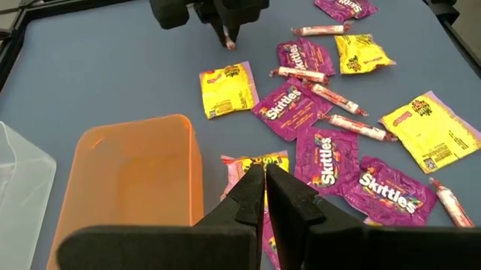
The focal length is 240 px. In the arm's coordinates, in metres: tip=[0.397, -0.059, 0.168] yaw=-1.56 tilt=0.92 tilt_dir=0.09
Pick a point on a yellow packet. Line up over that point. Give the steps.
Yellow packet: at (440, 139)
Where the gripper would land: (269, 242)
Error right in the picture: about 0.199 m
Error up in the picture: about 0.104 m
Picture right, in the arm's axes = (cos(yaw), sin(yaw)) = (cos(-1.56), sin(-1.56)) = (0.011, -1.000)
Picture up, in the arm's axes = (-sin(yaw), cos(yaw)) = (1.000, 0.011)
Move = error right * picture right + error up * picture up = 0.199 * (0.011, -1.000) + 0.104 * (1.000, 0.011) = (0.106, -0.198) m
New position = tip + move = (0.397, -0.059) + (0.106, -0.198) = (0.503, -0.257) m
Length of the move = sqrt(0.106^2 + (-0.198)^2) = 0.225 m
Lined up before moving (within 0.02 m)? 0.225 >= 0.02, so no
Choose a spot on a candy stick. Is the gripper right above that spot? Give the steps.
Candy stick: at (338, 120)
Where the gripper would land: (269, 242)
Error right in the picture: about 0.092 m
Error up in the picture: about 0.137 m
Picture right, in the arm's axes = (cos(yaw), sin(yaw)) = (cos(-1.56), sin(-1.56)) = (0.011, -1.000)
Picture up, in the arm's axes = (-sin(yaw), cos(yaw)) = (1.000, 0.011)
Move = error right * picture right + error up * picture up = 0.092 * (0.011, -1.000) + 0.137 * (1.000, 0.011) = (0.138, -0.090) m
New position = tip + move = (0.397, -0.059) + (0.138, -0.090) = (0.535, -0.149) m
Length of the move = sqrt(0.138^2 + (-0.090)^2) = 0.165 m
Lined up (within 0.02 m)? 0.165 >= 0.02, so no
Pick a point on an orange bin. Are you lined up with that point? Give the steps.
Orange bin: at (134, 187)
Where the gripper would land: (269, 242)
Error right in the picture: about -0.163 m
Error up in the picture: about 0.066 m
Picture right, in the arm's axes = (cos(yaw), sin(yaw)) = (cos(-1.56), sin(-1.56)) = (0.011, -1.000)
Picture up, in the arm's axes = (-sin(yaw), cos(yaw)) = (1.000, 0.011)
Move = error right * picture right + error up * picture up = -0.163 * (0.011, -1.000) + 0.066 * (1.000, 0.011) = (0.064, 0.164) m
New position = tip + move = (0.397, -0.059) + (0.064, 0.164) = (0.461, 0.105) m
Length of the move = sqrt(0.064^2 + 0.164^2) = 0.176 m
Lined up (within 0.02 m)? 0.176 >= 0.02, so no
